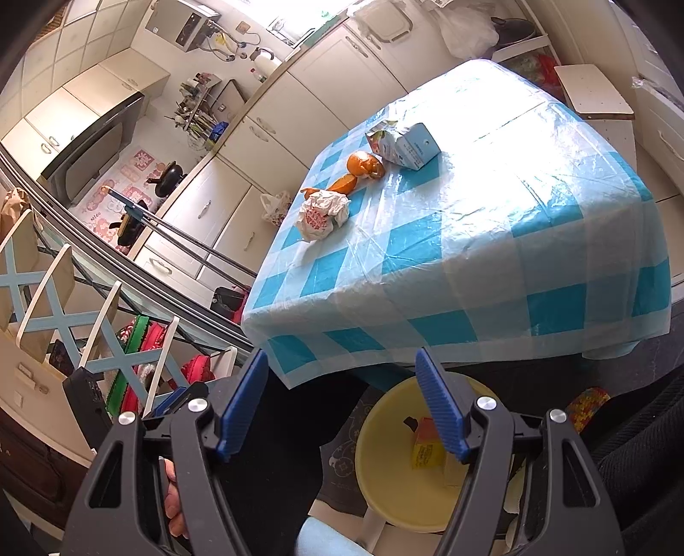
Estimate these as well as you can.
Of the blue-checked table @ (491, 239) and the tipped carton @ (406, 143), which has the smaller depth? The blue-checked table is nearer.
Is point (158, 140) more distant from the camera than 1 m? (yes/no) yes
How far into the scene is the crumpled wrapper @ (321, 213), counting from the camera? No need to be exact. It's 0.32 m away.
the yellow bin @ (384, 448) further from lens than point (364, 222)
(yes/no) yes
Tell me the distance from the camera to point (236, 186). No need to be exact. Its depth is about 1.50 m.
what is distance between the blue-checked table @ (491, 239) and the crumpled wrapper @ (321, 213)
No need to be exact. approx 0.21 m
